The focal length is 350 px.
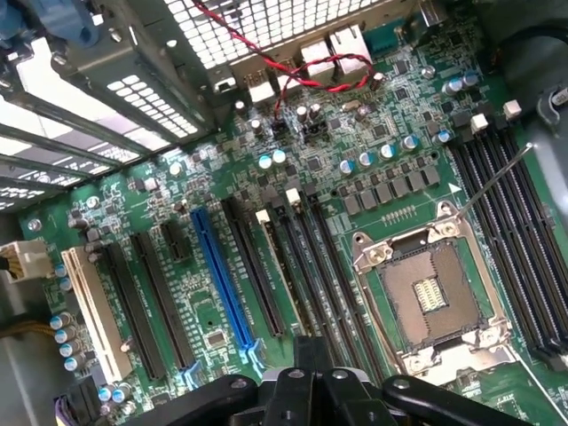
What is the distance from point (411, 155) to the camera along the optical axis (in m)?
0.22

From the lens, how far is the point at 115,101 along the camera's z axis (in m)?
0.14

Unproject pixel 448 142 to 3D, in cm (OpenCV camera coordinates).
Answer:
(10.1, -4.6, 21.3)

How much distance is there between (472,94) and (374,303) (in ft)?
0.47

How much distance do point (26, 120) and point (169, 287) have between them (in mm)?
124

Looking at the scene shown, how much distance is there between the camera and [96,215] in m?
0.23

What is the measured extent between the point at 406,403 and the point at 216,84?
178 mm

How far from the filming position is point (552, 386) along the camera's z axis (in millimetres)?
211

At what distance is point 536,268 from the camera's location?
20.8cm

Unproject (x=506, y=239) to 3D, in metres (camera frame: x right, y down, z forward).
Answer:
(0.135, 0.013, 0.209)

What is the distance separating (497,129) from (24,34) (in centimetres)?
22.2

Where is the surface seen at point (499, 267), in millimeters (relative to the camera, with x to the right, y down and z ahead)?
(131, 31, 210)

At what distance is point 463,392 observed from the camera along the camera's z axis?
215mm

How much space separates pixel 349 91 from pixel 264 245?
4.35 inches

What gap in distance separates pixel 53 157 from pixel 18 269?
0.246 feet

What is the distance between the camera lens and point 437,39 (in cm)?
21.8

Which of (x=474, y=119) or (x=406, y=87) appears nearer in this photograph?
(x=474, y=119)

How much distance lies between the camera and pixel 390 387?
93 mm

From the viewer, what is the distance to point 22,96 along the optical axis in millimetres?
120
